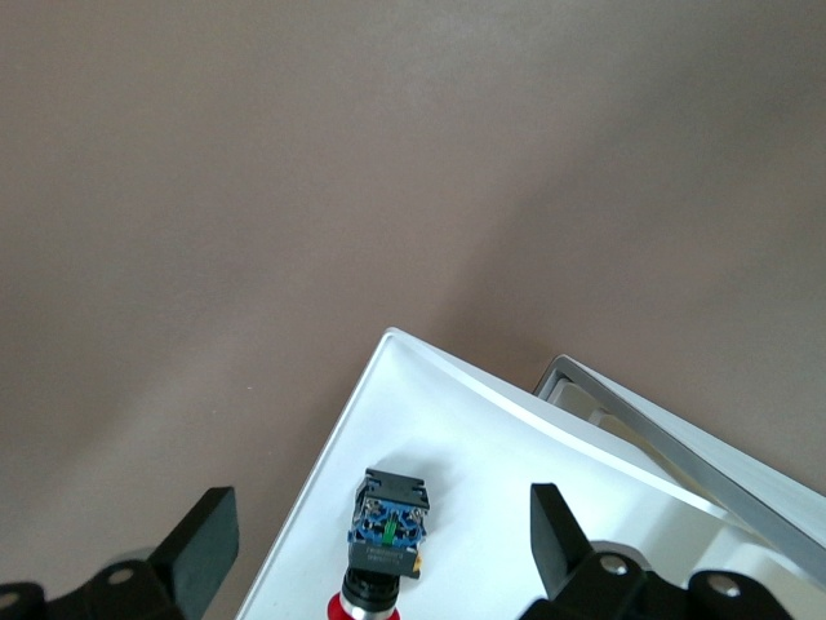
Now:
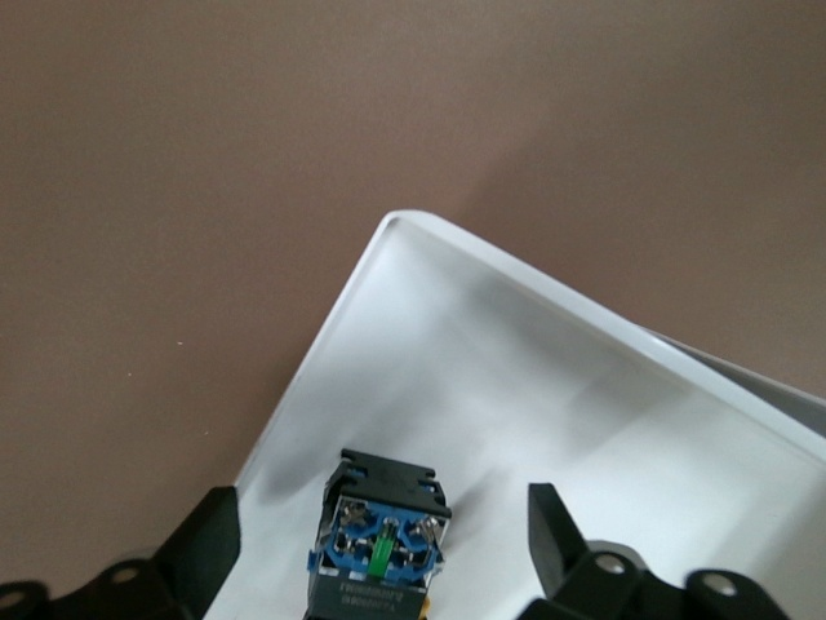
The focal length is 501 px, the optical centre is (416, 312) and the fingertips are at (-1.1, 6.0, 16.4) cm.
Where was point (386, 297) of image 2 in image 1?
[390, 380]
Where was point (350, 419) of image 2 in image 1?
[373, 449]
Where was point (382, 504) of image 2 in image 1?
[389, 501]
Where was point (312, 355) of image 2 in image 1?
[349, 414]
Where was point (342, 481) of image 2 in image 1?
[366, 488]
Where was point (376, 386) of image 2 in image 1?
[386, 431]
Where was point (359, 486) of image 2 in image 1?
[375, 491]
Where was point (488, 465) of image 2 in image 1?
[458, 477]
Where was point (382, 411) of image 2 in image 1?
[392, 444]
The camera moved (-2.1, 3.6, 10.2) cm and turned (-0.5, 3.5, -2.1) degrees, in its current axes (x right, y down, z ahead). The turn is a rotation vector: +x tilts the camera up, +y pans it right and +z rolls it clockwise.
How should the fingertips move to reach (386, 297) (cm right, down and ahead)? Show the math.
Same point in image 1: (390, 380)
Lens distortion: small
Without the rotation = (390, 380) rotated by (0.5, -3.5, 2.1) degrees = (357, 374)
Disparity in y = 374 − 297 = 77 px
Pixels from centre = 374 − 312 = 62 px
Depth = (focal length × move down − pixels from centre × move ahead) / disparity = (501 × 3.6 − 62 × 10.2) / 77 = (1803.6 − 632.4) / 77 = 1171.2 / 77 = 15.2 cm
Right of the camera = (x − centre x) × depth / focal length = (386 − 416) × 15.2 / 501 = -0.9 cm
Down from the camera = (y − centre y) × depth / focal length = (297 − 312) × 15.2 / 501 = -0.5 cm
Offset = (right, down, depth) − fingertips = (-0.9, -0.5, 15.2) − (-1.1, 6.0, 16.4) = (0.2, -6.5, -1.2) cm
Between the fingers? no
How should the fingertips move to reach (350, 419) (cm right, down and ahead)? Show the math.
Same point in image 1: (373, 449)
Lens distortion: small, but the parallax is too slight for a reliable depth
Depth ≈ 15.5 cm
Right of the camera = (x − centre x) × depth / focal length = (350 − 416) × 15.5 / 501 = -2.0 cm
Down from the camera = (y − centre y) × depth / focal length = (419 − 312) × 15.5 / 501 = 3.3 cm
Offset = (right, down, depth) − fingertips = (-2.0, 3.3, 15.5) − (-1.1, 6.0, 16.4) = (-0.9, -2.7, -0.9) cm
Between the fingers? no
